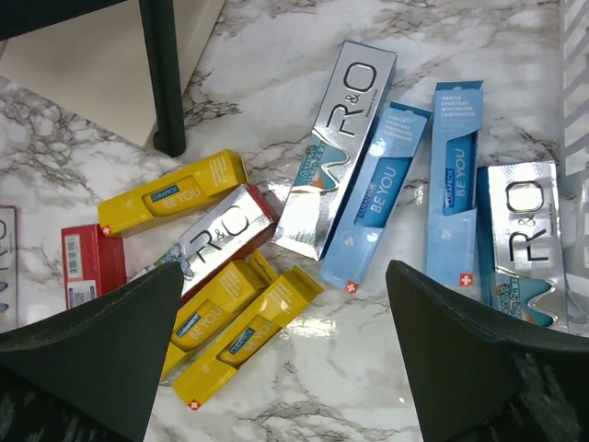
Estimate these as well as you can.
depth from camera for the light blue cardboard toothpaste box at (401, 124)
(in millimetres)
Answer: Roughly 302 mm.
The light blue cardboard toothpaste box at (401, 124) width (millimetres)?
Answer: It's about 39 mm across.
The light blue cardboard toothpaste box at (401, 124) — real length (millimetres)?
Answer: My estimate is 164 mm.
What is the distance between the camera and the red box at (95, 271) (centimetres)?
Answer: 36.6 cm or so.
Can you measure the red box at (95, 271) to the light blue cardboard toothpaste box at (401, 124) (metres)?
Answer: Best guess: 0.328 m.
